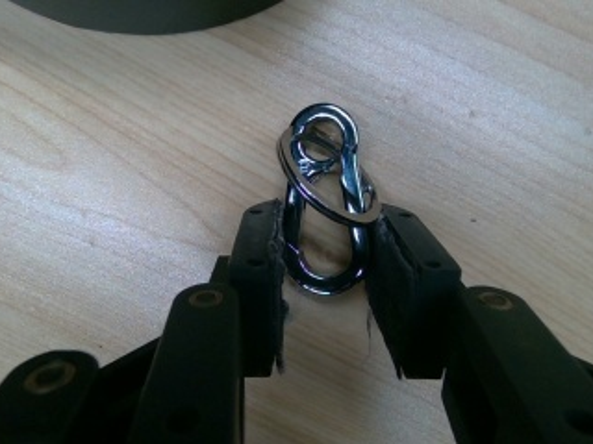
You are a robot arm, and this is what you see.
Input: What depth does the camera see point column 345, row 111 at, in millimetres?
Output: Around 103 millimetres.
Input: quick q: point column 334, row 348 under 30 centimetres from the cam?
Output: Yep
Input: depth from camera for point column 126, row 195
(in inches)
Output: 4.3 inches from the camera.
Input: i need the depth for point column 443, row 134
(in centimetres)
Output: I'd estimate 11.0 centimetres.
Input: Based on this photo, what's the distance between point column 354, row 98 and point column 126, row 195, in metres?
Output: 0.067 metres
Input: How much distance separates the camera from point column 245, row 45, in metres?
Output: 0.106 metres.
